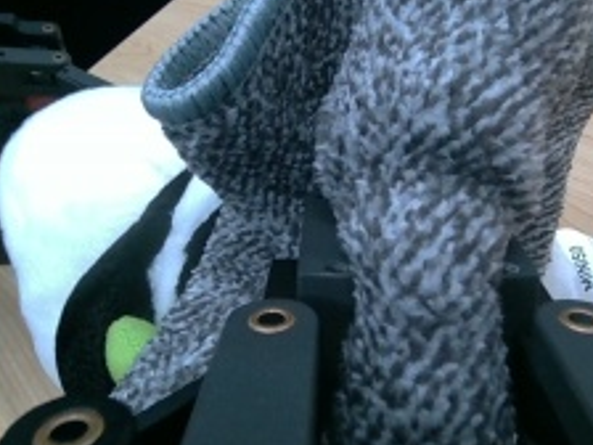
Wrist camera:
Input: The sock at (422, 117) — depth? Give it in inches.
Output: 2.7
Input: Between the spot at pixel (255, 218) and the spot at pixel (340, 438), which is nearer the lens?
Output: spot at pixel (340, 438)
Input: How much distance separates the camera from the spot at pixel (419, 409)? Give it in inches.
Output: 2.5
Input: What's the depth of the spot at pixel (377, 358) in this frame? Give it in inches.
Output: 2.7
Input: What's nearer the camera in this picture, the spot at pixel (541, 438) or the spot at pixel (303, 38)?
Output: spot at pixel (541, 438)
Input: What's the range from the camera to the spot at pixel (366, 170)? Give it in inches.
Output: 2.9
Input: Tell me the distance between the spot at pixel (541, 438) and the spot at pixel (340, 438). Give it in inches.
Output: 0.9
